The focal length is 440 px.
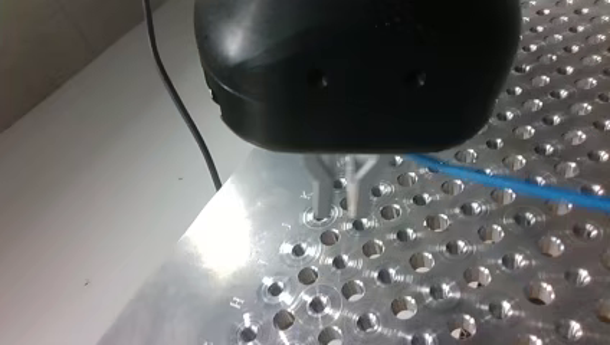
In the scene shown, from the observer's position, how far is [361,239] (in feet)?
0.595

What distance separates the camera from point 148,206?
1.322 meters

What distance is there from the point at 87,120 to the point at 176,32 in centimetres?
69.6

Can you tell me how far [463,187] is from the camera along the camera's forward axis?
0.186 meters

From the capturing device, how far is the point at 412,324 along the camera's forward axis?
0.152 m

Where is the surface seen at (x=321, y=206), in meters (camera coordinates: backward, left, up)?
(-0.194, -0.005, -0.009)

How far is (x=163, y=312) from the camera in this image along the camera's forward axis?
0.601 ft

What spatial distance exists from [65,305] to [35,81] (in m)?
1.261

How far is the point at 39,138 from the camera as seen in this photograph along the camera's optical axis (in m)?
1.795

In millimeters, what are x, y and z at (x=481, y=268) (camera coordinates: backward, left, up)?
(-159, -62, -30)

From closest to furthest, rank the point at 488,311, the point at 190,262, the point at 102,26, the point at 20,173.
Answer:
the point at 488,311
the point at 190,262
the point at 20,173
the point at 102,26

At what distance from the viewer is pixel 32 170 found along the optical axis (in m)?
1.632

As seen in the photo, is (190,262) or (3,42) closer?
(190,262)

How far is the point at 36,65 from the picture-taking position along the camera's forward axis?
6.305ft

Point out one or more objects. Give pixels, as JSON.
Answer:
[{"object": "cable", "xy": [518, 186]}]

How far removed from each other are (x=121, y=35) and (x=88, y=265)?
1.564 meters

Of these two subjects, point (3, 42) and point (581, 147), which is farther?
point (3, 42)

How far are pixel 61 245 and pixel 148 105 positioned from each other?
27.33 inches
